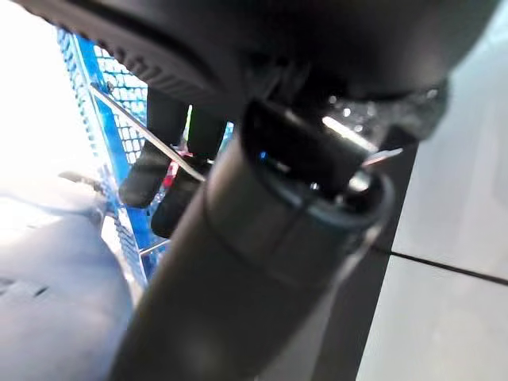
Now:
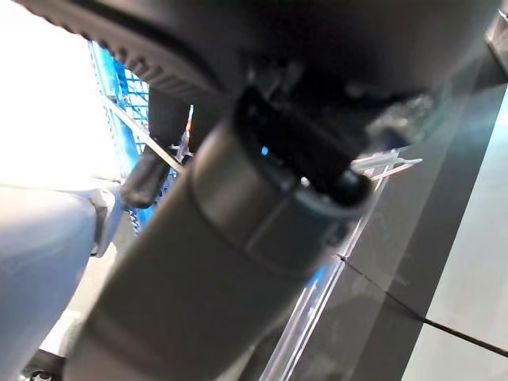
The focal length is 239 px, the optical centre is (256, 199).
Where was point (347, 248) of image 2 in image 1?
hidden
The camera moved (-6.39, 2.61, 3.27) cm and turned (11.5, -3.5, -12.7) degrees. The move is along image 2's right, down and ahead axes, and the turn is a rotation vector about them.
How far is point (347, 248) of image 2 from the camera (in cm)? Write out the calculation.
Same point in image 1: hidden, so can't triangulate
Estimated depth ≈ 47.2 cm
